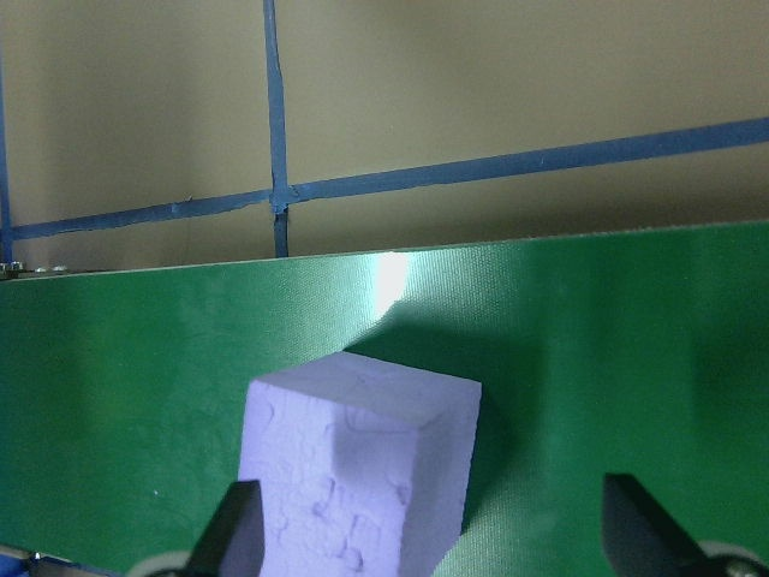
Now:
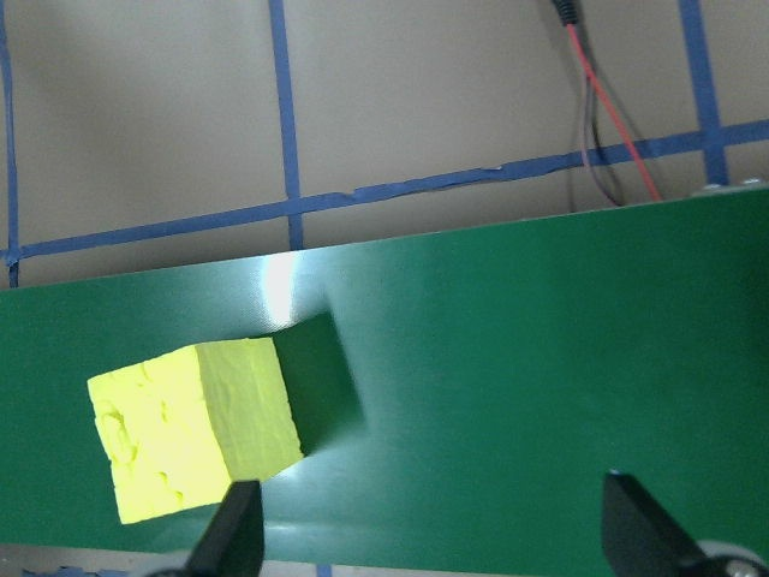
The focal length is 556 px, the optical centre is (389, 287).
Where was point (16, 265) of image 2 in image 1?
[285, 212]
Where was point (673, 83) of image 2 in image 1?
out of view
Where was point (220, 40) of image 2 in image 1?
out of view
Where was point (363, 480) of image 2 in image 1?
out of view
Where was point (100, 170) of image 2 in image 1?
[425, 71]
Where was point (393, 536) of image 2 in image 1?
out of view
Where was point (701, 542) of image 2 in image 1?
on the gripper
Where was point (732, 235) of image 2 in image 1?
out of view
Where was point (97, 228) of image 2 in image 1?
[420, 160]
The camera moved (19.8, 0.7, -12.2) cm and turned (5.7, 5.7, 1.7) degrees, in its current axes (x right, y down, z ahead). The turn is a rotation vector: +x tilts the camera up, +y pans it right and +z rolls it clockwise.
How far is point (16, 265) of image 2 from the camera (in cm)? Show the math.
Same point in image 1: (285, 212)
Lens distortion: small
With the camera's turn undone = (285, 212) rotated by (-5.7, -5.7, -1.7) degrees = (226, 271)
Parallax in x = 226 - 16 = 210 px
Pixels from centre = 226 - 389 = -163 px
Depth = (focal length × move right - pixels from centre × move ahead) / parallax = (556 × 19.8 - (-163) × (-12.2)) / 210 = (11008.8 - 1988.6) / 210 = 9020.2 / 210 = 43.0 cm
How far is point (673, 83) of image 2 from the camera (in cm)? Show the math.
Same point in image 1: out of view, so can't triangulate
Depth by eye ≈ 28.6 cm
